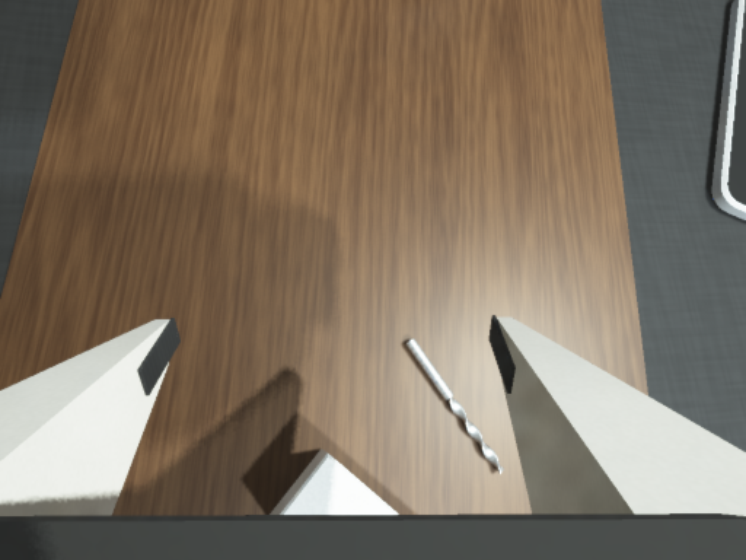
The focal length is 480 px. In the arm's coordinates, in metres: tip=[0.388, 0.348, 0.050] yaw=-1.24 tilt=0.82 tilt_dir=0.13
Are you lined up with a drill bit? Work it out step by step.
Drill bit: pixel (453, 403)
Going straight down, the gripper lands at: (312, 360)
Gap right in the picture ≈ 0.052 m
Gap up in the picture ≈ -0.016 m
Picture right, in the arm's axes = (cos(yaw), sin(yaw)) = (cos(-1.24), sin(-1.24)) = (0.325, -0.946)
Picture up, in the arm's axes = (-sin(yaw), cos(yaw)) = (0.946, 0.325)
Move = gap right × picture right + gap up × picture up = 0.052 × (0.325, -0.946) + (-0.016) × (0.946, 0.325) = (0.002, -0.054) m
Goal = tip + move = (0.388, 0.348) + (0.002, -0.054) = (0.390, 0.294) m
Distance to move = √(0.002² + (-0.054)²) = 0.054 m
Lined up (within 0.02 m)? 0.054 ≥ 0.02, so no
